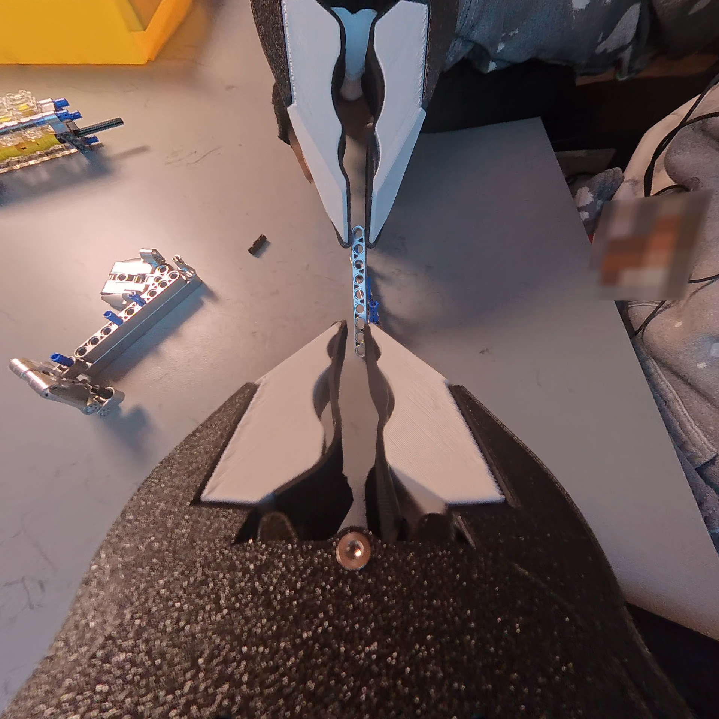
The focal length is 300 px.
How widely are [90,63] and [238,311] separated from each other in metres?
0.338

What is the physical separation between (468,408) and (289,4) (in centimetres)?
18.5

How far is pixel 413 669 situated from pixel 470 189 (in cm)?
27.2

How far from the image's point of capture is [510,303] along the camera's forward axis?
196mm

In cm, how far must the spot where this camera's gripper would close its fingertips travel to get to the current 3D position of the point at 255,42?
37.3

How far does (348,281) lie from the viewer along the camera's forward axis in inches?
7.98

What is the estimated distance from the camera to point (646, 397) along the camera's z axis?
171 mm

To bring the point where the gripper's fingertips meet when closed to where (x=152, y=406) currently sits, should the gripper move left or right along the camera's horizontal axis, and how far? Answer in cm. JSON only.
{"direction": "left", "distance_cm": 11.7}

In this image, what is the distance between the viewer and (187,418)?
0.168m

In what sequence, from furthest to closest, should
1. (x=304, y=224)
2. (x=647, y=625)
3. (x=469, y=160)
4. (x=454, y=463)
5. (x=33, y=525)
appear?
1. (x=469, y=160)
2. (x=304, y=224)
3. (x=33, y=525)
4. (x=647, y=625)
5. (x=454, y=463)

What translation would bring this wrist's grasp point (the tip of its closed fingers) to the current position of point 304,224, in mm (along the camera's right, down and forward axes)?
(-40, -85, 69)

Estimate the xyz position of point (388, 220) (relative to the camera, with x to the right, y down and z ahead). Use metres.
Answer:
(0.021, -0.103, 0.223)

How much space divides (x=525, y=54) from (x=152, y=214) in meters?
0.321

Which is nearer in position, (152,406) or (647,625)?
(647,625)

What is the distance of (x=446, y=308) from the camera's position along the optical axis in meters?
0.194

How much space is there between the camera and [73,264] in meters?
0.208

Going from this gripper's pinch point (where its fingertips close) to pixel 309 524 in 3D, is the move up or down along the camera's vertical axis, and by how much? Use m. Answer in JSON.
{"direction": "down", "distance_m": 0.095}

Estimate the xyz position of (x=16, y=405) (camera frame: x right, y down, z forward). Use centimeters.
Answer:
(-19.4, 2.6, 17.1)

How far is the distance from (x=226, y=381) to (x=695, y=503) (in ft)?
0.835

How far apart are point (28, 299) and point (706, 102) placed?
0.443 meters

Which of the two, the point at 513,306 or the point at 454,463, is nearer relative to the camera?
the point at 454,463

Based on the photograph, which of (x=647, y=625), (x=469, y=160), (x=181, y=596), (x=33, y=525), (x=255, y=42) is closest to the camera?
(x=181, y=596)

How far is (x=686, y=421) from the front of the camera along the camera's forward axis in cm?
17.2

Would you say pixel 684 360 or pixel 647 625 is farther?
pixel 684 360

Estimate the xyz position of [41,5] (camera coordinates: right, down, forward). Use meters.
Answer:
(-0.270, -0.301, 0.257)

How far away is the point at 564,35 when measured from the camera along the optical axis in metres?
0.234

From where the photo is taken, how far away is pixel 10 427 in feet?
0.545
